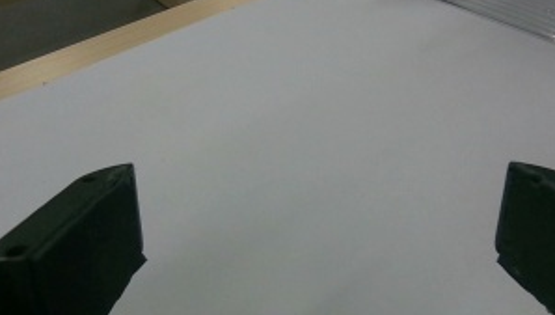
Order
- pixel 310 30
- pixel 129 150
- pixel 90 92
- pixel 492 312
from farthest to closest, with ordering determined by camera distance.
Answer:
pixel 310 30, pixel 90 92, pixel 129 150, pixel 492 312

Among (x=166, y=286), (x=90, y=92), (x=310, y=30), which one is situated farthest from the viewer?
(x=310, y=30)

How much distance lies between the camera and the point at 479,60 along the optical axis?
333 millimetres

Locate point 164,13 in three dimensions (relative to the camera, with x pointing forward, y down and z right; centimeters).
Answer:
(48.1, -17.1, -13.4)

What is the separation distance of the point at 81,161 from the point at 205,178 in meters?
0.093

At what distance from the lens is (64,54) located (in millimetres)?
430

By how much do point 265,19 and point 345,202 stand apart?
0.802 ft

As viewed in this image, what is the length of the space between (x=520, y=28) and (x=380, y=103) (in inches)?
6.92

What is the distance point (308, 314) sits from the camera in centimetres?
19.3

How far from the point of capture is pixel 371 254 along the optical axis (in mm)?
213

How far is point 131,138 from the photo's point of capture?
0.295 m

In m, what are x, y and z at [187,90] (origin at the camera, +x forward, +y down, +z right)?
(0.333, -0.055, -0.074)

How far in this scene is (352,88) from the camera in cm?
31.8

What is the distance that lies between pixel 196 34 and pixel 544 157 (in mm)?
314

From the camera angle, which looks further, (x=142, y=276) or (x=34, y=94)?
(x=34, y=94)

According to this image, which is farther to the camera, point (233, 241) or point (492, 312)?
point (233, 241)

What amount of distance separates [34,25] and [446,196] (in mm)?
2256

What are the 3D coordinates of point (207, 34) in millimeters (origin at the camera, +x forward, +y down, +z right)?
(396, -121, -68)

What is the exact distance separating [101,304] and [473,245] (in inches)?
7.60

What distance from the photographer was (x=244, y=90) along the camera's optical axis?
1.072 ft

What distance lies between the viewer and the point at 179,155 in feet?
0.914

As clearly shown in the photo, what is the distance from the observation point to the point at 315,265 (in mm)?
211

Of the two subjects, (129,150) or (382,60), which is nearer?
(129,150)
